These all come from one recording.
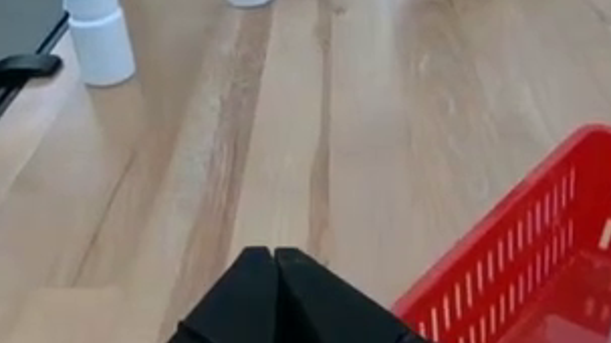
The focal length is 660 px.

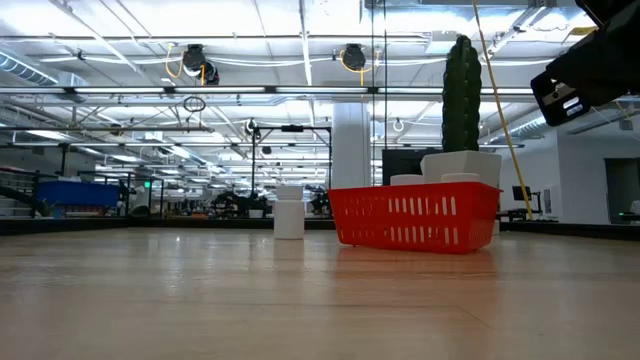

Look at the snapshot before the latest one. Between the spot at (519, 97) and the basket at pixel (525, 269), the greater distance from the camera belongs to the spot at (519, 97).
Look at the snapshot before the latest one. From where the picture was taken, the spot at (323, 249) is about 32 centimetres away.
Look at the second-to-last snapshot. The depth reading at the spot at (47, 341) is 28 centimetres.
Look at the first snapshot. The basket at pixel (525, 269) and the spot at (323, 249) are 9 centimetres apart.
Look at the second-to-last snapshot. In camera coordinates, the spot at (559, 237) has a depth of 29 centimetres.
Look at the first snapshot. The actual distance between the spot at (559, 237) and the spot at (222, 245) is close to 15 centimetres.
